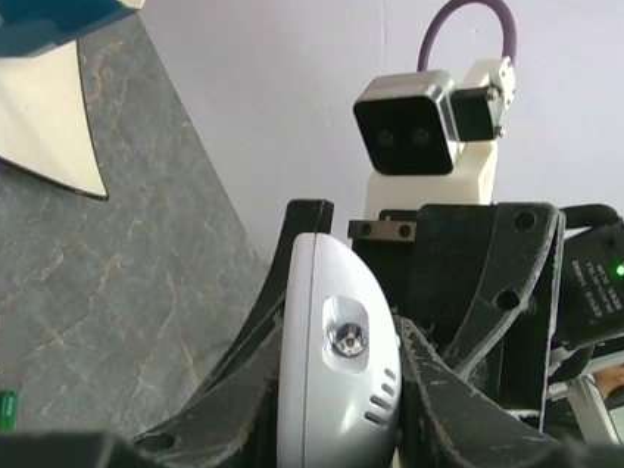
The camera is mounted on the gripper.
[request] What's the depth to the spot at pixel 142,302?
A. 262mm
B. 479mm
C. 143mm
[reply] B
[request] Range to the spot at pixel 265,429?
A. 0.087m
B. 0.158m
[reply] A
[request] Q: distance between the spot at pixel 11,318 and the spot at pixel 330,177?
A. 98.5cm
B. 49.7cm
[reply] B
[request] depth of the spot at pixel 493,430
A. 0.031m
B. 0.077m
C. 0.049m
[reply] B
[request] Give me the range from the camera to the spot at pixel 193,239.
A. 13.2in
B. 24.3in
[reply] B
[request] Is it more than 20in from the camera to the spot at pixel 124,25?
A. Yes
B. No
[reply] A
